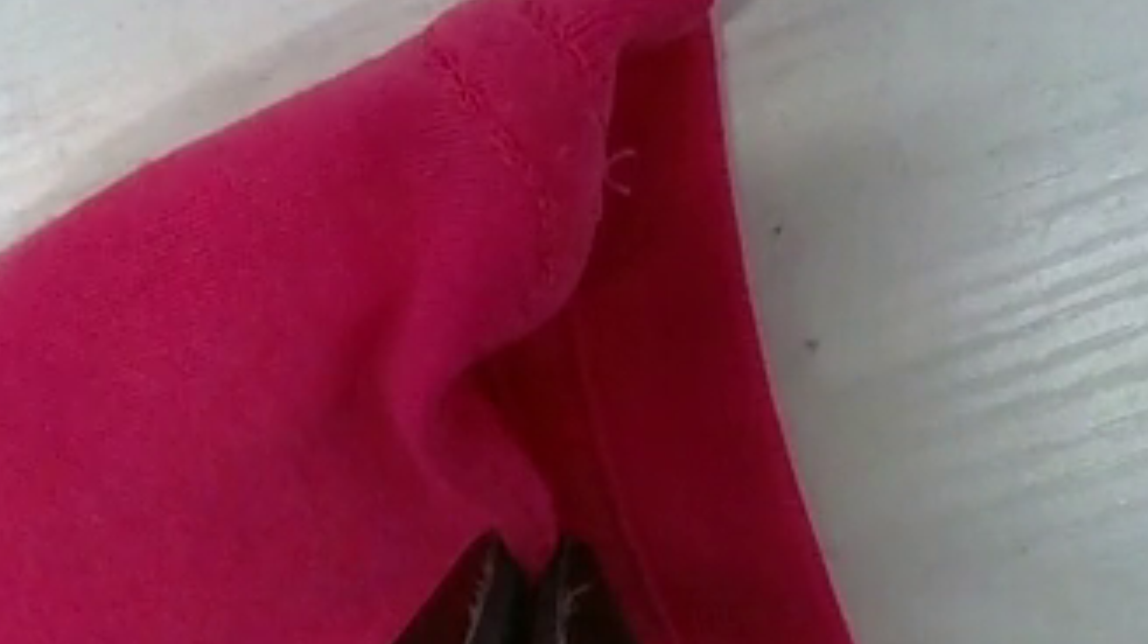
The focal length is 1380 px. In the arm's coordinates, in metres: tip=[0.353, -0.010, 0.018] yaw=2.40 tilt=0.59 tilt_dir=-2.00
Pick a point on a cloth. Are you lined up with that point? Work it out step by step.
Cloth: pixel (64, 526)
Going straight down, the gripper lands at: (544, 551)
Error right in the image ≈ -0.051 m
Error up in the image ≈ 0.004 m
Image right, in the arm's axes = (cos(yaw), sin(yaw)) = (cos(2.40), sin(2.40)) = (-0.737, 0.675)
Image up, in the arm's axes = (-sin(yaw), cos(yaw)) = (-0.675, -0.737)
Move = error right · image right + error up · image up = -0.051 · (-0.737, 0.675) + 0.004 · (-0.675, -0.737) = (0.035, -0.037) m
New position = tip + move = (0.353, -0.010) + (0.035, -0.037) = (0.388, -0.047) m
Distance to move = √(0.035² + (-0.037)²) = 0.051 m
Lined up (within 0.02 m)? 0.051 ≥ 0.02, so no
